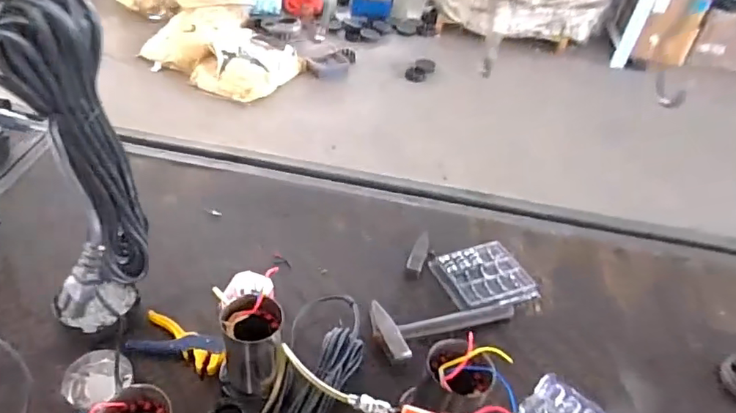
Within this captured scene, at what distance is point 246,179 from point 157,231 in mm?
241

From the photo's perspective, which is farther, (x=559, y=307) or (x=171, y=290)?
(x=559, y=307)

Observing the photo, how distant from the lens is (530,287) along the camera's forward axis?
1.11 meters

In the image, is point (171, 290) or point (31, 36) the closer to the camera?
point (31, 36)

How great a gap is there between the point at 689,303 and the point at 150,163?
1195 millimetres

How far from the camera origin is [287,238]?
117.7 cm

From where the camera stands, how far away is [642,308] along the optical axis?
1.11 metres

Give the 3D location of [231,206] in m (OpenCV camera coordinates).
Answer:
(-0.315, 0.001, 1.201)

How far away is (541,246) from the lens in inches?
47.65

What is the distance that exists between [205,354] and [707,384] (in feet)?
2.83

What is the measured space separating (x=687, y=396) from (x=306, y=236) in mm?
757

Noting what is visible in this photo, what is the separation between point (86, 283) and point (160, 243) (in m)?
0.75

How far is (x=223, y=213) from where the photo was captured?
1188mm

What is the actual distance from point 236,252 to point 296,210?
0.17 meters

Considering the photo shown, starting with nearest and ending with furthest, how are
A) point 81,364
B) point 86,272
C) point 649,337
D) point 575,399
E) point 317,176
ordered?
1. point 86,272
2. point 81,364
3. point 575,399
4. point 649,337
5. point 317,176

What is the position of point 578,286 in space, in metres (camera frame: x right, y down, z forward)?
(0.413, 0.164, 1.138)

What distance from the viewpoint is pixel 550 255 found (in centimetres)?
119.5

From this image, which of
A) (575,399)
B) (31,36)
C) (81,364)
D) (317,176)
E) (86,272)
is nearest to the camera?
(31,36)

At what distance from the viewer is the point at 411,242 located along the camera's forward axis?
3.852 ft

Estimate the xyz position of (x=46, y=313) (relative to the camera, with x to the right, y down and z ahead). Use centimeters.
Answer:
(-58.7, 19.4, 90.5)

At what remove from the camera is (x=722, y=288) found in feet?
3.86

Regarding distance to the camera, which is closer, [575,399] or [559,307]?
[575,399]

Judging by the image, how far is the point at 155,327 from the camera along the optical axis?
2.948 ft
